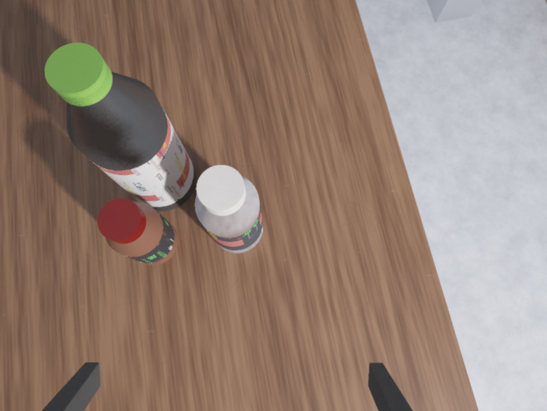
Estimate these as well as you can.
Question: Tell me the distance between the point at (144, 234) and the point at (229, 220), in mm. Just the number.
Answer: 69

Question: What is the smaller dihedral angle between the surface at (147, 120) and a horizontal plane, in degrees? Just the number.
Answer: 64

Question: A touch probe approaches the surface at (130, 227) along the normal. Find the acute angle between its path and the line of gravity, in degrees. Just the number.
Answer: 0

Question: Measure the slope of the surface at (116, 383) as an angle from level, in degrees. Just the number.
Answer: 0

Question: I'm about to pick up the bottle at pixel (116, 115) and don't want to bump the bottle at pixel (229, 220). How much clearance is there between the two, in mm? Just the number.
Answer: 30

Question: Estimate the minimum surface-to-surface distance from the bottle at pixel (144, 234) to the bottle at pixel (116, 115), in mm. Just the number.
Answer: 7

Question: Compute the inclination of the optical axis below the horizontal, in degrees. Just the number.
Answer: 75

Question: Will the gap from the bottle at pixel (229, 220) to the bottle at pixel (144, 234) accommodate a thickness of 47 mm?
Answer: No.

